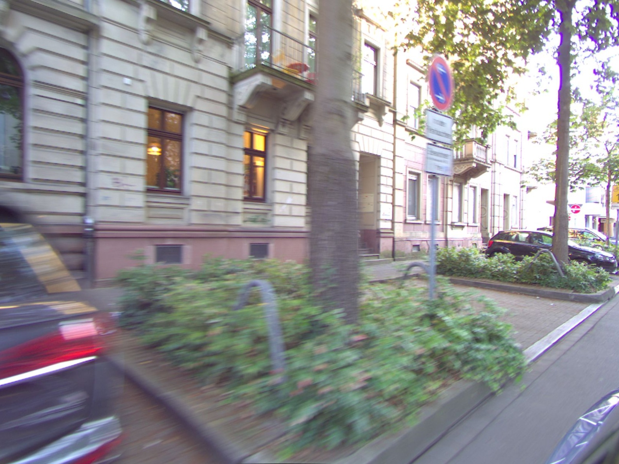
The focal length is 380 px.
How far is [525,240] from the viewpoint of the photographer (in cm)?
1432

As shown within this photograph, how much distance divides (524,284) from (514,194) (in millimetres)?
17601

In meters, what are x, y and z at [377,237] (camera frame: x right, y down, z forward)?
(2.41, 0.19, 13.98)

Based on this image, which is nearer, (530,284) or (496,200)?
(530,284)

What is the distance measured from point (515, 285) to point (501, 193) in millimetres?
15086

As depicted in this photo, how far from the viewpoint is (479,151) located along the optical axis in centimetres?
1780

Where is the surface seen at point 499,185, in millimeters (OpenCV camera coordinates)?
(10696, -2551, 22526)

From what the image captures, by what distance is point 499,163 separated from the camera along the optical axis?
73.8 ft

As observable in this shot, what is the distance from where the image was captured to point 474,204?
20827 mm

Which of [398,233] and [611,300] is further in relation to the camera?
[398,233]

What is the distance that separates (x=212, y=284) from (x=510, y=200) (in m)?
23.9

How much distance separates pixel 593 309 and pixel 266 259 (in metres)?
6.35

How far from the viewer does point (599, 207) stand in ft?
140

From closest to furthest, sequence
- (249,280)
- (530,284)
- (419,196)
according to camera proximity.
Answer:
1. (249,280)
2. (530,284)
3. (419,196)

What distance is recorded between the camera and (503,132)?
23006mm

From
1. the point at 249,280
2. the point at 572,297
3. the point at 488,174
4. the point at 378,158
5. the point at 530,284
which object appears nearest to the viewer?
the point at 249,280

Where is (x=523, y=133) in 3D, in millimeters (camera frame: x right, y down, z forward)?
(13912, -6181, 26101)

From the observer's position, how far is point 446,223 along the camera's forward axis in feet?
58.8

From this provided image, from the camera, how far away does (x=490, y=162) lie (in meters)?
18.4

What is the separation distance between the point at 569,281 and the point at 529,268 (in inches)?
34.9

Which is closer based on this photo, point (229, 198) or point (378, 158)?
point (229, 198)

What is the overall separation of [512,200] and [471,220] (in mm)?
6574

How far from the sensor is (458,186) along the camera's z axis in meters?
18.9
